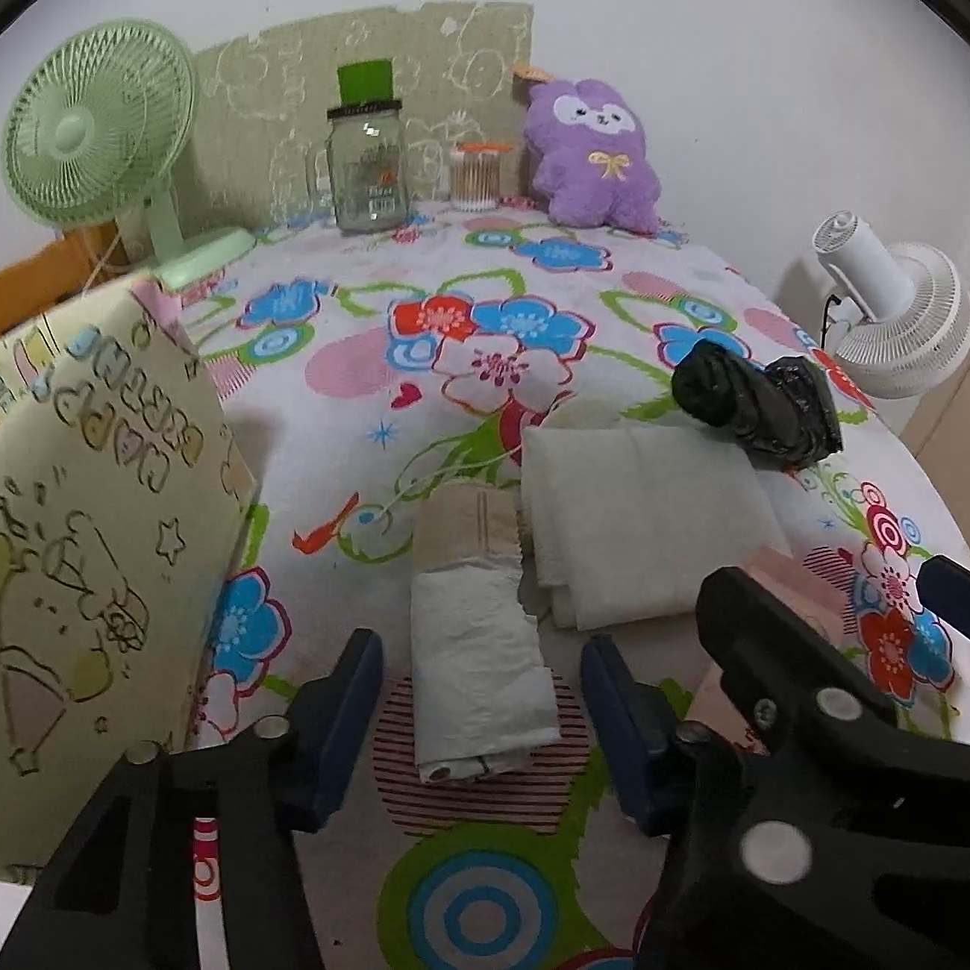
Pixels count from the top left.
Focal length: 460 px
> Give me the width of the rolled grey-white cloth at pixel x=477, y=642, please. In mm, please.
approx. 34 mm
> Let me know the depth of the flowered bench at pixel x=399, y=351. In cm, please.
approx. 22.8 cm
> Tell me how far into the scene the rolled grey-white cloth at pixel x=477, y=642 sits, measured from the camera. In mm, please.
approx. 113 mm
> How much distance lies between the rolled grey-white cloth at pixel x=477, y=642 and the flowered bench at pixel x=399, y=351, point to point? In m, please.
approx. 0.171 m
